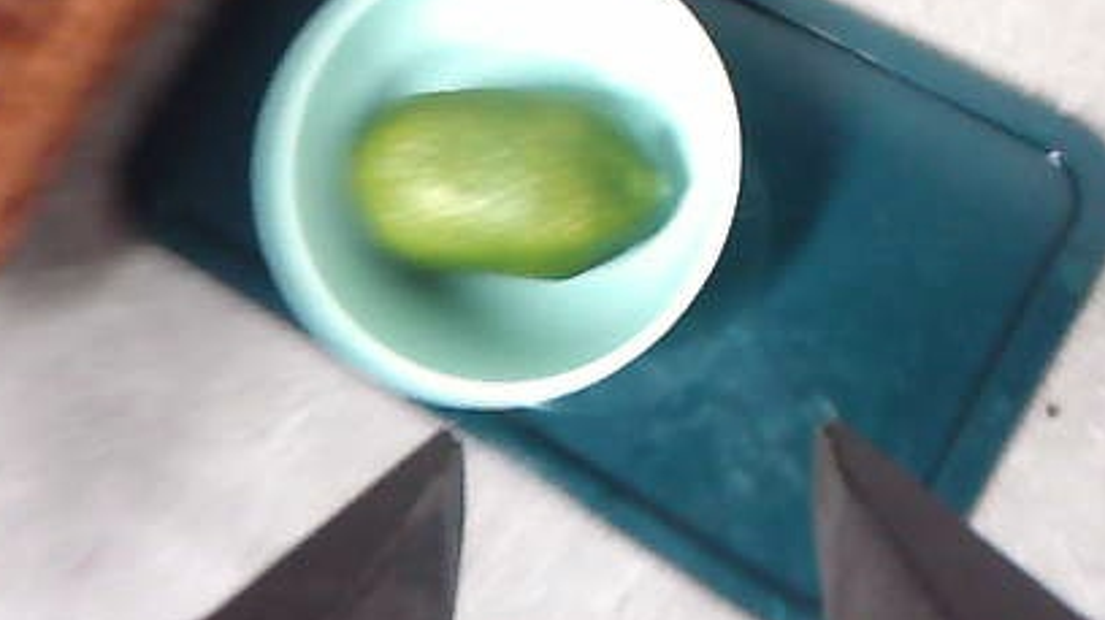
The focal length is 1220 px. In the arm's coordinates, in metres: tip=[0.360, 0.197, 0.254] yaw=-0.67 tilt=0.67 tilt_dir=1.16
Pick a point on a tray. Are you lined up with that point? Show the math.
Tray: pixel (927, 220)
Spot straight below the gripper: (785, 499)
Gap right in the picture ≈ 0.041 m
Gap up in the picture ≈ 0.076 m
Picture right, in the arm's axes = (cos(yaw), sin(yaw)) = (cos(-0.67), sin(-0.67)) = (0.784, -0.621)
Picture up, in the arm's axes = (-sin(yaw), cos(yaw)) = (0.621, 0.784)
Move = gap right · picture right + gap up · picture up = 0.041 · (0.784, -0.621) + 0.076 · (0.621, 0.784) = (0.079, 0.034) m
New position = tip + move = (0.360, 0.197) + (0.079, 0.034) = (0.439, 0.231) m
Length of the move = √(0.079² + 0.034²) = 0.086 m
Lined up (within 0.02 m)? 0.086 ≥ 0.02, so no
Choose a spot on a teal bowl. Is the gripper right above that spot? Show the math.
Teal bowl: pixel (478, 9)
Spot straight below the gripper: (785, 499)
Gap right in the picture ≈ -0.078 m
Gap up in the picture ≈ 0.128 m
Picture right, in the arm's axes = (cos(yaw), sin(yaw)) = (cos(-0.67), sin(-0.67)) = (0.784, -0.621)
Picture up, in the arm's axes = (-sin(yaw), cos(yaw)) = (0.621, 0.784)
Move = gap right · picture right + gap up · picture up = -0.078 · (0.784, -0.621) + 0.128 · (0.621, 0.784) = (0.018, 0.149) m
New position = tip + move = (0.360, 0.197) + (0.018, 0.149) = (0.378, 0.346) m
Length of the move = √(0.018² + 0.149²) = 0.150 m
Lined up (within 0.02 m)? 0.150 ≥ 0.02, so no
